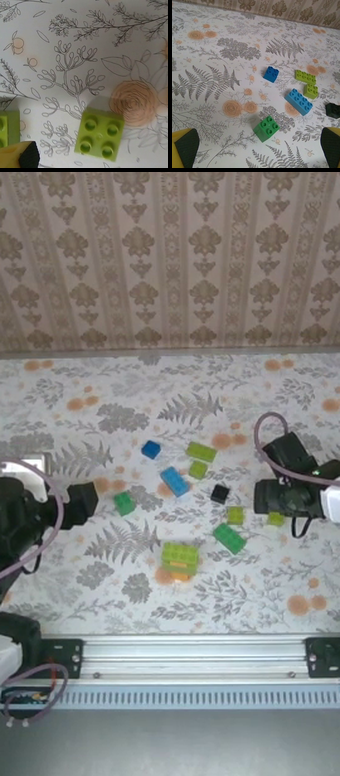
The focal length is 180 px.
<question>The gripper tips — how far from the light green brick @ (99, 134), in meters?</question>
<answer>Roughly 0.040m</answer>
